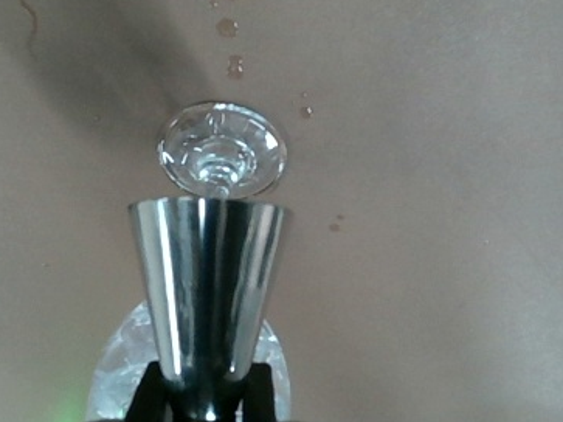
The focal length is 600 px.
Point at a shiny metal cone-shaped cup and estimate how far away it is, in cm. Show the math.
Pixel: (207, 249)
Opposite edges: (193, 417), (208, 199)
Apparent span = sqrt((208 - 193)^2 + (417 - 199)^2) = 219 px
Actual span ≈ 5.0 cm
Distance from the camera = focal length * actual span / apparent span = 600 * 5.0 / 219 = 13.7 cm
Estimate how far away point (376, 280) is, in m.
0.402
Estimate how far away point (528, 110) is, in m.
0.296
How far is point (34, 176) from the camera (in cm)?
35.1
